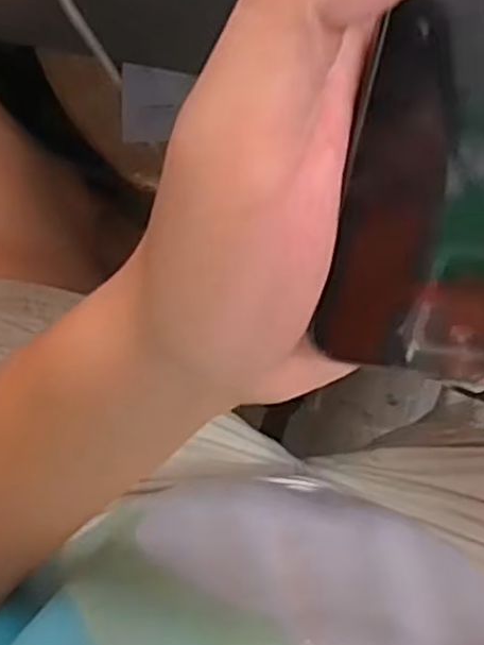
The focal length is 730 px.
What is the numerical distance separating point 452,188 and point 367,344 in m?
0.043

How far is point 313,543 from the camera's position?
0.377 meters

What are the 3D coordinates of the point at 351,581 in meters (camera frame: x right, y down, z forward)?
(0.049, 0.121, 0.349)

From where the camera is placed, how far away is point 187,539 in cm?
36.1

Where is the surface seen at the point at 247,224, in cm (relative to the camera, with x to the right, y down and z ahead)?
(0.1, -2.0, 15.1)

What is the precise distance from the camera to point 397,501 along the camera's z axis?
51.8 centimetres

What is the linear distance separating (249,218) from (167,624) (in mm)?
195

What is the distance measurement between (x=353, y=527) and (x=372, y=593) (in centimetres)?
6.4

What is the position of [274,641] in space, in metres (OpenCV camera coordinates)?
(0.012, 0.126, 0.292)

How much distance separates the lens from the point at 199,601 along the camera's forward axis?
0.307 metres

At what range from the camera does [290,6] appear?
0.135 m

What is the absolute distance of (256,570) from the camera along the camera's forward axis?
34.2 cm

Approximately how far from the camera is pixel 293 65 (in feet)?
0.461

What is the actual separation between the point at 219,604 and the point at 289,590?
37mm

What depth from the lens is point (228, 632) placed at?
11.40 inches

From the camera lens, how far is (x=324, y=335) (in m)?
0.184

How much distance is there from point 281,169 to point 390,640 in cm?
23.3

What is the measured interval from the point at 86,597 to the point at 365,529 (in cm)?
17.2
